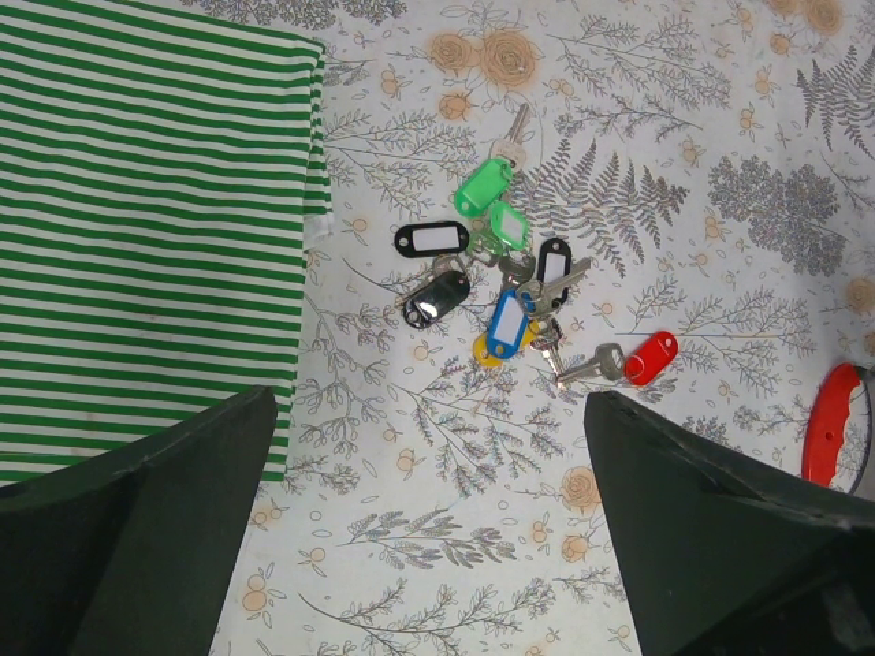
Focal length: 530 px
When adding a border on one side to centre the striped cloth at column 151, row 231, which side is left without a border, right or left?
1. left 2. right
2
Were the keys at column 514, row 268 dragged directly away from the gripper, would it drift left or right in this view?
1. right 2. left
1
Should the gripper head right in the camera's view if it wants to get sideways closer to the lone red-tagged key at column 636, row 360?
1. no 2. yes
2
